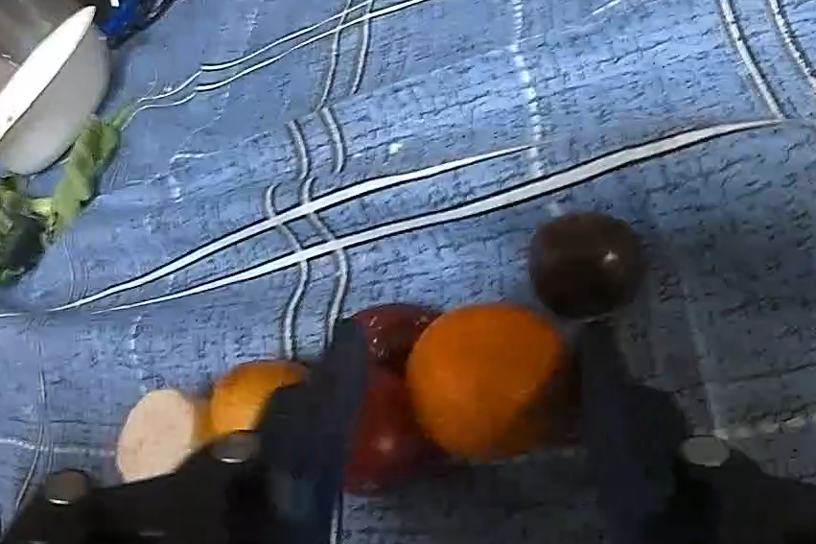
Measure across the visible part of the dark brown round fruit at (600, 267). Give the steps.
Real span: about 2.7 cm
Edge pixels: (527, 267), (644, 267)
Apparent span = 644 - 527 = 117 px
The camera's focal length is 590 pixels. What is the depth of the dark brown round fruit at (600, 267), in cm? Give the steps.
Distance from the camera = focal length * real span / apparent span = 590 * 2.7 / 117 = 13.6 cm
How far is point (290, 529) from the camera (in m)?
0.07
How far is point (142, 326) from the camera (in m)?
0.19
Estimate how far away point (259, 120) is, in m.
0.25
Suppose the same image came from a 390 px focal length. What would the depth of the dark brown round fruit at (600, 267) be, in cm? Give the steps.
Distance from the camera = focal length * real span / apparent span = 390 * 2.7 / 117 = 9.0 cm
